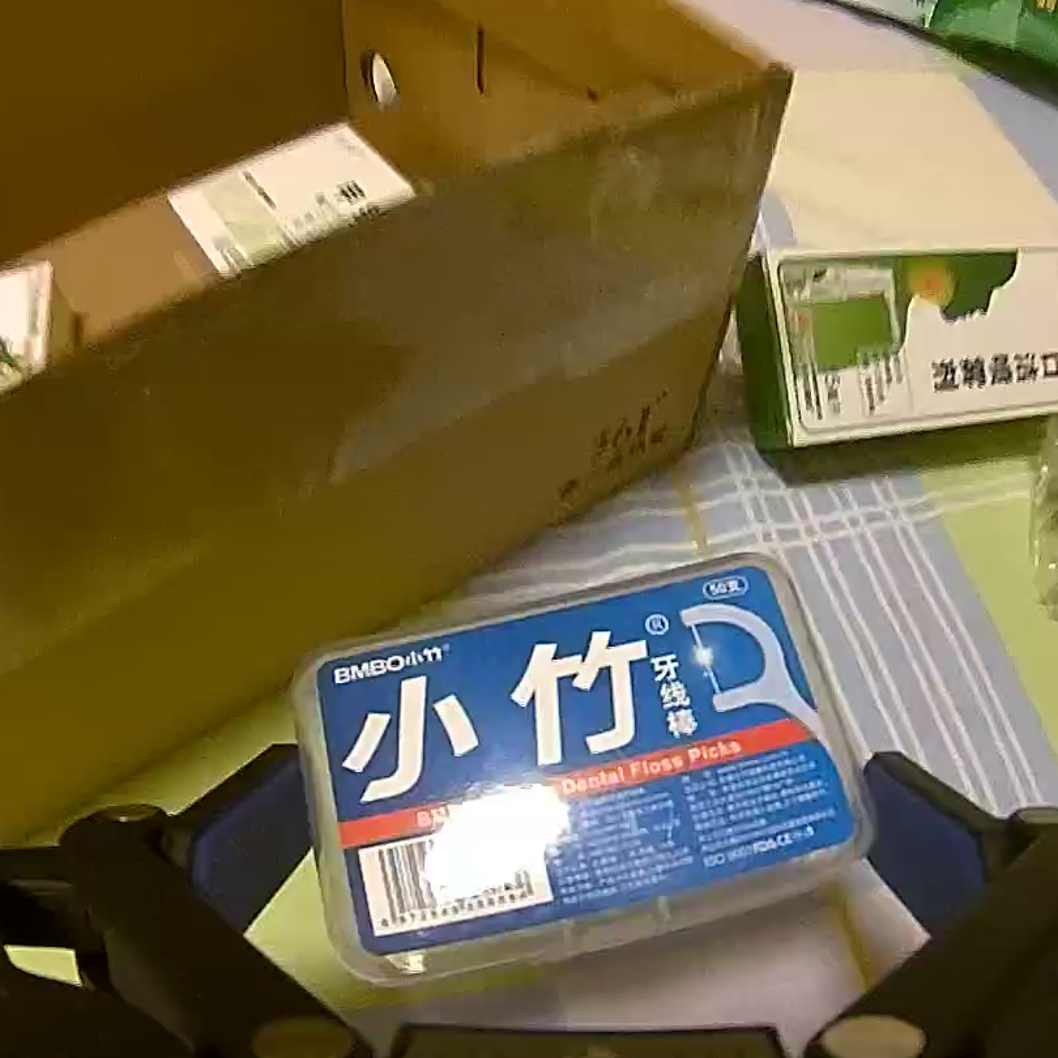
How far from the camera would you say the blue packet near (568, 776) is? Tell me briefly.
About 4.7 inches.
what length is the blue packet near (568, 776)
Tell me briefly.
Around 2.7 inches long.
